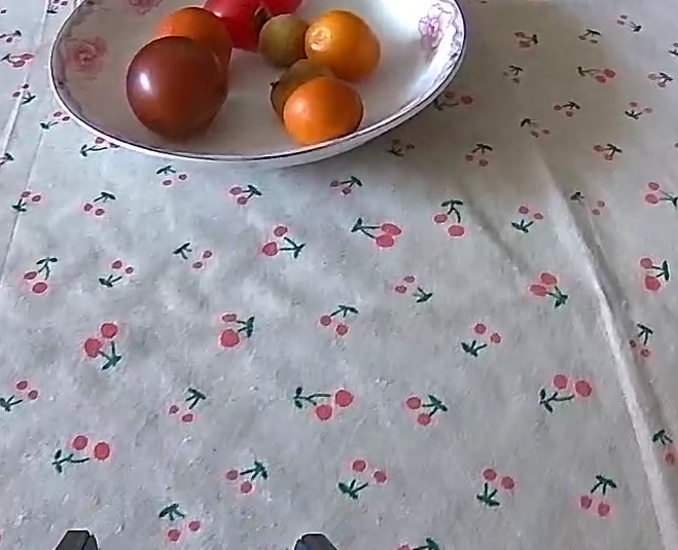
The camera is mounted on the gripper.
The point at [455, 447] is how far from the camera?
~0.232 m
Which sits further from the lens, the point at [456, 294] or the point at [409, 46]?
the point at [409, 46]
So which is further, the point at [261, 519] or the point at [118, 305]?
the point at [118, 305]
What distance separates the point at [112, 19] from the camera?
~0.353 m
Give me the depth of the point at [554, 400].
~0.243 m
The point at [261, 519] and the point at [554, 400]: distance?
~0.102 m
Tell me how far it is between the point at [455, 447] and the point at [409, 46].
~0.194 m
